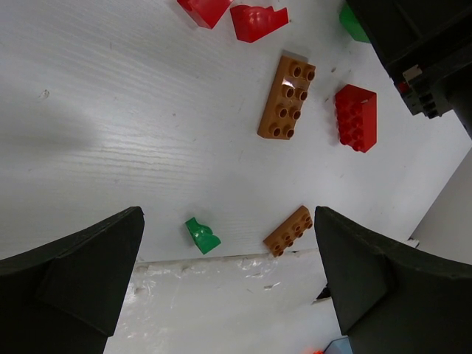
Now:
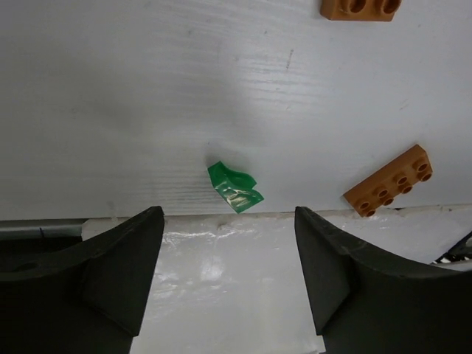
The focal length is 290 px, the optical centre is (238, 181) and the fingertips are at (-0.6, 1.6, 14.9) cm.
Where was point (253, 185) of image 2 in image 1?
[212, 234]
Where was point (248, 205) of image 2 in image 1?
[211, 247]
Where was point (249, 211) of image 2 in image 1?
[207, 254]
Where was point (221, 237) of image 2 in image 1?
[183, 279]
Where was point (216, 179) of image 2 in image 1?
[192, 228]
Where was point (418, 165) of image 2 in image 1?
[305, 218]
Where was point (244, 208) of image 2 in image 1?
[208, 249]
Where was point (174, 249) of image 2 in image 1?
[147, 293]
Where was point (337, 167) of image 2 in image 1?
[260, 220]
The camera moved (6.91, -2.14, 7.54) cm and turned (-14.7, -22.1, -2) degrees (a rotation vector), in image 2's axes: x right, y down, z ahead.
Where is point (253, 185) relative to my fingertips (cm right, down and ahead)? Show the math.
Match in image 1: (212, 234)
Lens distortion: small
With the camera's turn undone = (212, 234) rotated by (14.7, 22.1, 2) degrees = (326, 160)
Shift in x = 326 - 253 = 73 px
Pixels from centre = 326 - 238 = 88 px
Depth = (focal length * move right - pixels from centre * move ahead) / shift = (290 * 6.91 - 88 * 7.54) / 73 = (2003.9 - 663.52) / 73 = 1340.38 / 73 = 18.4 cm
Right of the camera = (x - centre x) * depth / focal length = (253 - 238) * 18.4 / 290 = 1.0 cm
Down from the camera = (y - centre y) * depth / focal length = (185 - 181) * 18.4 / 290 = 0.3 cm
Offset = (right, down, depth) - fingertips = (1.0, 0.3, 18.4) - (-0.6, 1.6, 14.9) = (1.6, -1.3, 3.5) cm
Between the fingers? no
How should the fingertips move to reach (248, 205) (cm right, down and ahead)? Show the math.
Match in image 1: (211, 247)
Lens distortion: small
With the camera's turn undone = (211, 247) rotated by (14.7, 22.1, 2) degrees = (324, 173)
Shift in x = 324 - 248 = 76 px
Pixels from centre = 324 - 238 = 86 px
Depth = (focal length * move right - pixels from centre * move ahead) / shift = (290 * 6.91 - 86 * 7.54) / 76 = (2003.9 - 648.44) / 76 = 1355.46 / 76 = 17.8 cm
Right of the camera = (x - centre x) * depth / focal length = (248 - 238) * 17.8 / 290 = 0.6 cm
Down from the camera = (y - centre y) * depth / focal length = (205 - 181) * 17.8 / 290 = 1.5 cm
Offset = (right, down, depth) - fingertips = (0.6, 1.5, 17.8) - (-0.6, 1.6, 14.9) = (1.2, -0.1, 2.9) cm
Between the fingers? no
